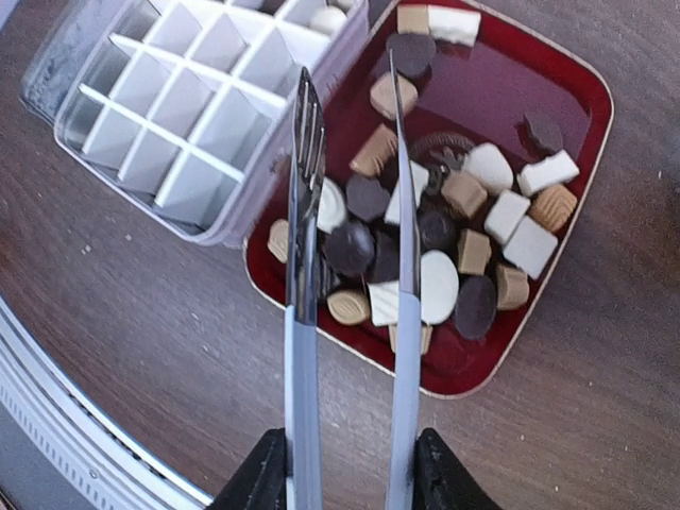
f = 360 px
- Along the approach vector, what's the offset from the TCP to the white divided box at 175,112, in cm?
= 16.4
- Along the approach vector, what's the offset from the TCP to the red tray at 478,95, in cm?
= 17.5
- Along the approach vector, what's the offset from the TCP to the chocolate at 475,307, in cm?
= 10.1
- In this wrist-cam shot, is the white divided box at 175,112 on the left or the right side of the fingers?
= left
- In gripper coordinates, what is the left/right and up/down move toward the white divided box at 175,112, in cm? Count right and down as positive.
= (-11.4, -8.8)
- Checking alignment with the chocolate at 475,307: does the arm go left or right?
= right
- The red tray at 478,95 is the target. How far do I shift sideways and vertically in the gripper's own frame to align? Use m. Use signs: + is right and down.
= (0.086, -0.097)
